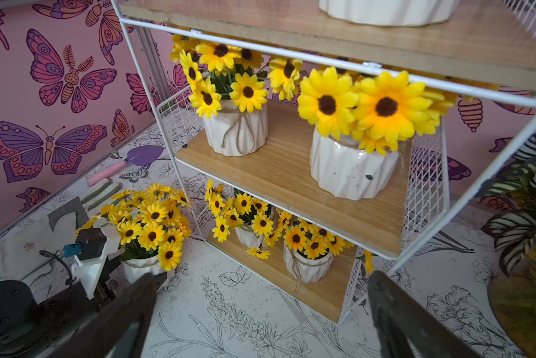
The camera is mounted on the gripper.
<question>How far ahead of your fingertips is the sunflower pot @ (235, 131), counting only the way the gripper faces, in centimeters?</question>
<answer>19.3 cm</answer>
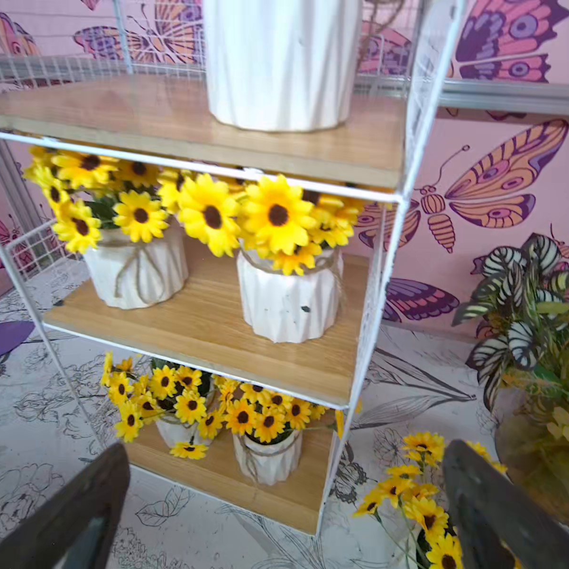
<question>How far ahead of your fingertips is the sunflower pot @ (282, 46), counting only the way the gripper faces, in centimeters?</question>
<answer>12.3 cm</answer>
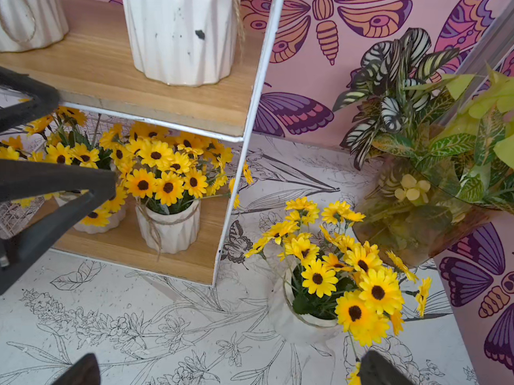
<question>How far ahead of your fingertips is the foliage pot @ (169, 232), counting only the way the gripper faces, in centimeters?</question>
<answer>24.7 cm</answer>
